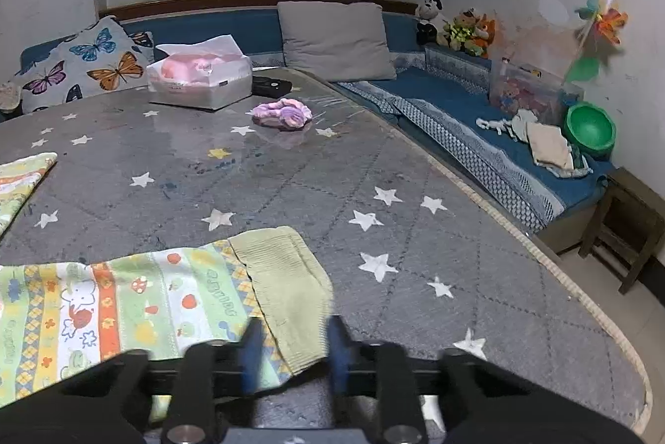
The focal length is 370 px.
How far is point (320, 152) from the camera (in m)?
0.335
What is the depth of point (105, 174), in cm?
30.4
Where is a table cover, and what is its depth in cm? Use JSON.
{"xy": [393, 173], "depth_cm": 30.9}
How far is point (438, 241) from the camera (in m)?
0.235
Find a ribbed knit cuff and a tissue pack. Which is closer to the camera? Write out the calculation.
Ribbed knit cuff: at (289, 292), depth ≈ 18.8 cm
Tissue pack: at (200, 81), depth ≈ 40.7 cm
Comparison: 18.8 < 40.7
Closer to the camera: ribbed knit cuff
